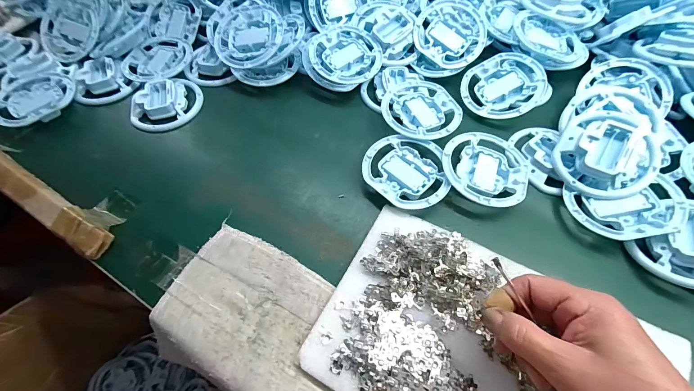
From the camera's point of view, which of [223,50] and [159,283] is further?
[223,50]

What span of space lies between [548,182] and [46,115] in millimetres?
701

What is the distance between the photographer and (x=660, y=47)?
42.1cm

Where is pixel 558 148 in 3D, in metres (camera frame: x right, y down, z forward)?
(0.256, -0.057, 0.370)

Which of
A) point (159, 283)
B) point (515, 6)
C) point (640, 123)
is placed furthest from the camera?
point (515, 6)

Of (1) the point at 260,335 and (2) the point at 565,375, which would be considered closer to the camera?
(2) the point at 565,375

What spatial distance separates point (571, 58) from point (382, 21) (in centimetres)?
28.6

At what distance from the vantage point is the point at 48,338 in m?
0.57

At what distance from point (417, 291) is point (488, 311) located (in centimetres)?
7.8

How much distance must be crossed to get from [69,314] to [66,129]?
376mm

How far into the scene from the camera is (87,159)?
0.41m

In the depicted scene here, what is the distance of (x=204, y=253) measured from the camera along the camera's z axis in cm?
33.3

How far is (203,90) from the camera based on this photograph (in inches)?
18.66

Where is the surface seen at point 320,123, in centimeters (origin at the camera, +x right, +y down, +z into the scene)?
(-3.9, -10.6, 44.9)

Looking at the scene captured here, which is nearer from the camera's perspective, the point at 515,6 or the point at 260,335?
the point at 260,335

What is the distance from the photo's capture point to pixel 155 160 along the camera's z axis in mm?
413

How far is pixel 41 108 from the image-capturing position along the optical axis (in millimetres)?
449

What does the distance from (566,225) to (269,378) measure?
0.36m

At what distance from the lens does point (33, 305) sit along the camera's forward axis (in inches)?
19.92

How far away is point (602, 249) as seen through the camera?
344 mm

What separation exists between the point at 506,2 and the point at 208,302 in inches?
24.43

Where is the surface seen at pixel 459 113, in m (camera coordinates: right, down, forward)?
(0.151, -0.110, 0.409)

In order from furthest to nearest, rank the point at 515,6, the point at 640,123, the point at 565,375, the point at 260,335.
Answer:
1. the point at 515,6
2. the point at 640,123
3. the point at 260,335
4. the point at 565,375
